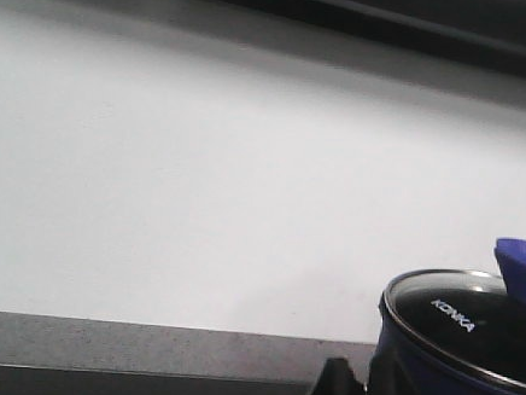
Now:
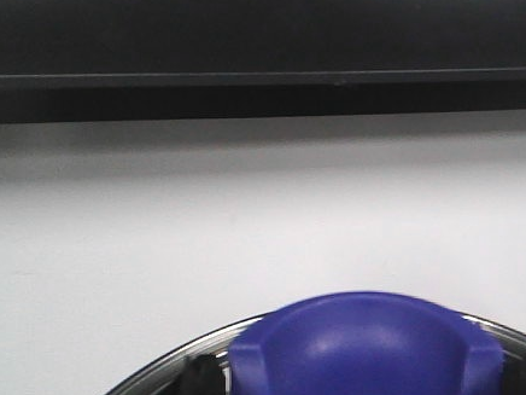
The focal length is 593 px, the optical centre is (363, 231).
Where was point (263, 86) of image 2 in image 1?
[319, 1]
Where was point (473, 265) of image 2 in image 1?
[422, 185]
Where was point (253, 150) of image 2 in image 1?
[291, 58]
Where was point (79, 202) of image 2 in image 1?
[164, 61]
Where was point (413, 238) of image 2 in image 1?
[385, 153]
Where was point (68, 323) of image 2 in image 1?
[130, 148]
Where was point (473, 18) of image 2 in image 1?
[457, 0]
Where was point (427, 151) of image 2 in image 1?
[408, 92]
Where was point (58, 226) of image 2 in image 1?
[145, 74]
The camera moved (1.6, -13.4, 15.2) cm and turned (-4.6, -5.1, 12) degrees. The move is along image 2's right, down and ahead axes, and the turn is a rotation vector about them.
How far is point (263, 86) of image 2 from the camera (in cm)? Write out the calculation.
In image 1: (319, 1)
Lens distortion: small
With the camera's turn undone = (319, 1) rotated by (4.6, 5.1, -12) degrees = (318, -44)
Shift in y = -44 - 86 = -130 px
Pixels from centre = -44 - 231 = -275 px
Depth = (focal length · move down - pixels from centre · move ahead) / shift = (593 · (-13.4) - (-275) · 15.2) / (-130) = (-7946.2 - (-4180)) / (-130) = -3766.2 / (-130) = 29.0 cm
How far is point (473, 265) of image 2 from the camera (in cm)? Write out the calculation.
In image 1: (422, 185)
Lens distortion: small
With the camera's turn undone = (422, 185) rotated by (4.6, 5.1, -12) degrees = (460, 119)
Shift in y = 119 - 265 = -146 px
Pixels from centre = 119 - 231 = -112 px
Depth = (focal length · move down - pixels from centre · move ahead) / shift = (593 · (-13.4) - (-112) · 15.2) / (-146) = (-7946.2 - (-1702.4)) / (-146) = -6243.8 / (-146) = 42.8 cm
